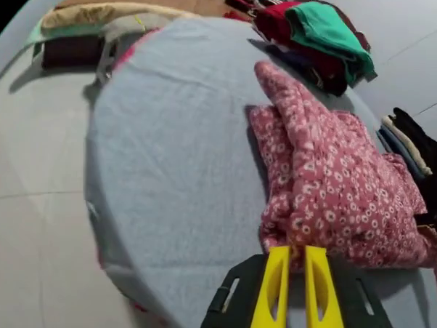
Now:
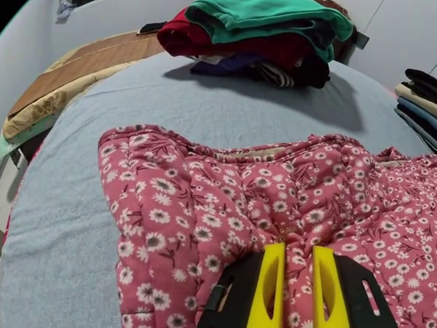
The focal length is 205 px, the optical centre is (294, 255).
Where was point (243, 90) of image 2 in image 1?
[295, 77]
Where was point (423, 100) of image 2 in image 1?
[398, 131]
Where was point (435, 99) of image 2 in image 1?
[407, 132]
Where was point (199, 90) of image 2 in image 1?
[271, 63]
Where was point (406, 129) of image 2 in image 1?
[380, 145]
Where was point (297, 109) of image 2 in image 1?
[322, 102]
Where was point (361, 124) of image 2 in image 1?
hidden
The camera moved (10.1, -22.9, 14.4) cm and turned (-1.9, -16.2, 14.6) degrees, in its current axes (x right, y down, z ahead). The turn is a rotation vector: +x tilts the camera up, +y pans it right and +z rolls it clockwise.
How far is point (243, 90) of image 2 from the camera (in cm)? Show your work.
In image 1: (295, 77)
Lens distortion: too large to triangulate
Estimated depth ≈ 32.8 cm
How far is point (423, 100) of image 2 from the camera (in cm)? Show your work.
In image 1: (398, 131)
Lens distortion: too large to triangulate
Estimated depth ≈ 48.1 cm
